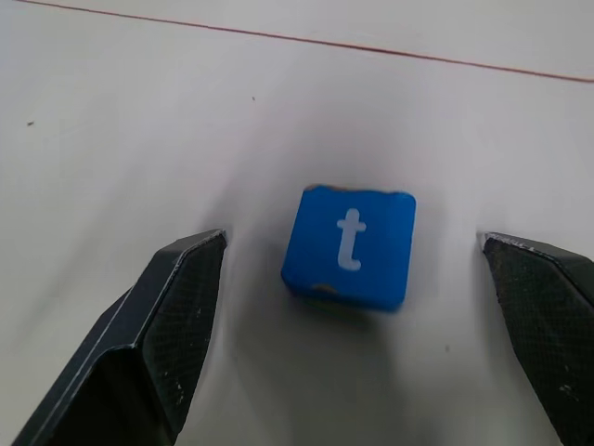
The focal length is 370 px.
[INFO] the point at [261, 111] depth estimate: 135 mm
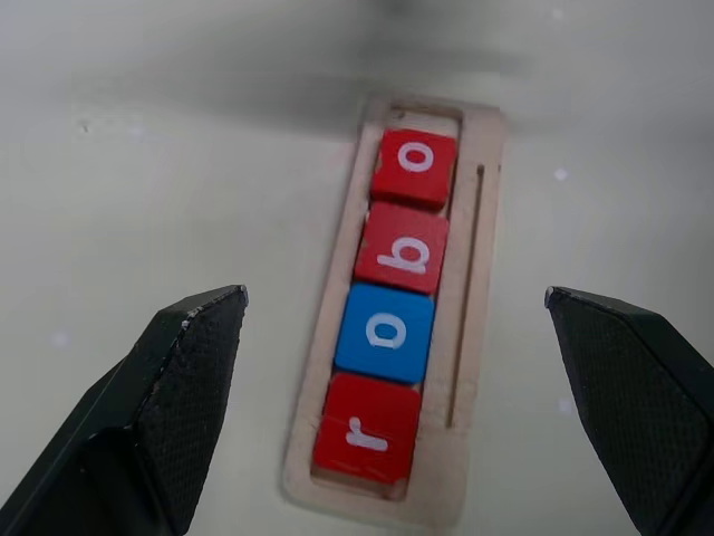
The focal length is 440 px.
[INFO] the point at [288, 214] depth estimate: 175 mm
